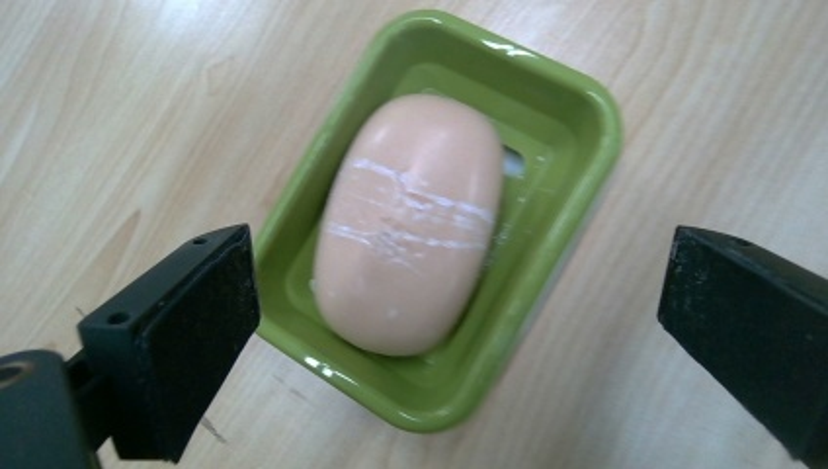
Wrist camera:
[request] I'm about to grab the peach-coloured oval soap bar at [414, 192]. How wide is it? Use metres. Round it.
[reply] ~0.06 metres
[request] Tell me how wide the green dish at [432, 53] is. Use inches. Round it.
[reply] ~4 inches
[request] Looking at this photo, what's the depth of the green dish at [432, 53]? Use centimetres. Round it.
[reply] ~16 centimetres
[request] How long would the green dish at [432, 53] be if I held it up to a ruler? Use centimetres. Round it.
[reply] ~13 centimetres
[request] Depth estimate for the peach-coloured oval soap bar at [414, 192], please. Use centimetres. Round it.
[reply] ~14 centimetres
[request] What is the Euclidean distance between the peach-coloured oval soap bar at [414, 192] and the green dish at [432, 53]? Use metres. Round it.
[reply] ~0.06 metres
